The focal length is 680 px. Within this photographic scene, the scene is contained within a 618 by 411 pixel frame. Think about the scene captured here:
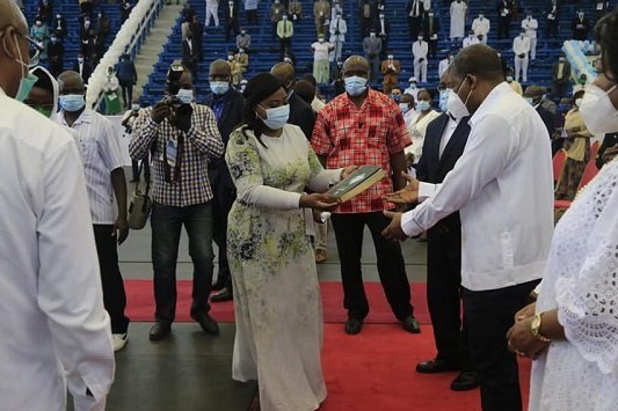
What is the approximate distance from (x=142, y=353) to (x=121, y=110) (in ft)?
36.4

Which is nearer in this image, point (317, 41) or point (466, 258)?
point (466, 258)

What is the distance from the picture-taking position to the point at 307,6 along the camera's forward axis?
20.1 m

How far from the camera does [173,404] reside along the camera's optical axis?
11.2 feet

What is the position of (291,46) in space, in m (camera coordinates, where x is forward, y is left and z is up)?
(18.30, 0.47, 4.29)

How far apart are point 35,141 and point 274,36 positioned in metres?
17.8

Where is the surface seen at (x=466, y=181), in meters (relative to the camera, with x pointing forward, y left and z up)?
(2.49, -0.58, 0.09)

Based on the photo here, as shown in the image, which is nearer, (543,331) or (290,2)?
(543,331)

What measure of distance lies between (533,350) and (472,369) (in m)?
1.94

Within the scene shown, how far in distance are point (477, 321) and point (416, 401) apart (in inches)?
38.5

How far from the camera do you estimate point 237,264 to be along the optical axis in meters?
3.14

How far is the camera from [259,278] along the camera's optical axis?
3.10 meters

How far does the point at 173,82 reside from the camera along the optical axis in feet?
13.4

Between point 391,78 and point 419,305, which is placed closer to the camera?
point 419,305

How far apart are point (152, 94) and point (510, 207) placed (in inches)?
586

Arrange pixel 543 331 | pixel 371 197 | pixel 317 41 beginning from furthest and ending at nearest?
pixel 317 41, pixel 371 197, pixel 543 331

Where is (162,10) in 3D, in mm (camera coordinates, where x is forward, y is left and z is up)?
(20696, 4481, 5974)

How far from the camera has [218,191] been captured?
4889 mm

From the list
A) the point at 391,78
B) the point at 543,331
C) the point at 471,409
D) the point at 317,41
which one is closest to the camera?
the point at 543,331

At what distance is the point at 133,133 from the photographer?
4.03m

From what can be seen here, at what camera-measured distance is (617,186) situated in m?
1.50

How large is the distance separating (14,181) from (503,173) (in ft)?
5.60

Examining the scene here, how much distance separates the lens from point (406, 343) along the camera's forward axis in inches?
165
